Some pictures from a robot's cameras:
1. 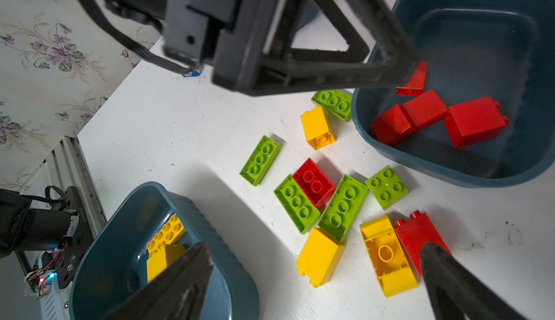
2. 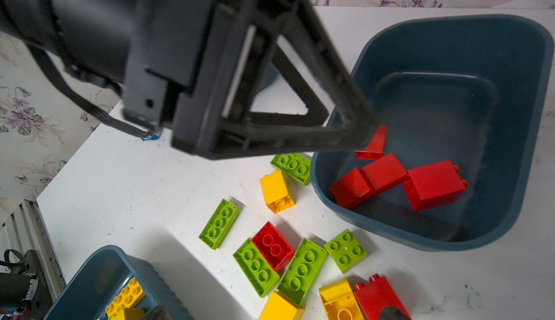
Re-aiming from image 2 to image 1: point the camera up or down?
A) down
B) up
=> A
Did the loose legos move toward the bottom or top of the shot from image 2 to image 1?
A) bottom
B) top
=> B
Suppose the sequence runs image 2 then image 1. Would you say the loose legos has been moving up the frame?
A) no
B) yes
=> B
